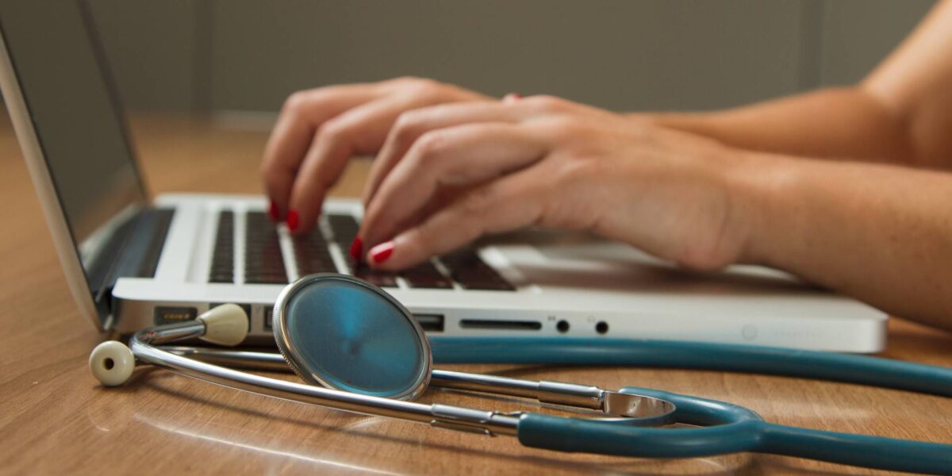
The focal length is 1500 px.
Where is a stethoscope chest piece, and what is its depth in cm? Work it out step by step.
Pixel: (351, 338)
Opposite edges: (276, 301), (428, 374)
Apparent size = sqrt((428 - 276)^2 + (374 - 301)^2) = 169 px
Physical size ≈ 4.3 cm
Depth = focal length * physical size / apparent size = 1500 * 4.3 / 169 = 38.2 cm
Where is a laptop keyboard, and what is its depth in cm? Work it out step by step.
Pixel: (323, 260)
Opposite edges: (217, 243), (514, 289)
Apparent size = sqrt((514 - 217)^2 + (289 - 243)^2) = 301 px
Physical size ≈ 10.5 cm
Depth = focal length * physical size / apparent size = 1500 * 10.5 / 301 = 52.3 cm
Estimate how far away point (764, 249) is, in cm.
51.4
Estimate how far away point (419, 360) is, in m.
0.388
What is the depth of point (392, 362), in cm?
38.4
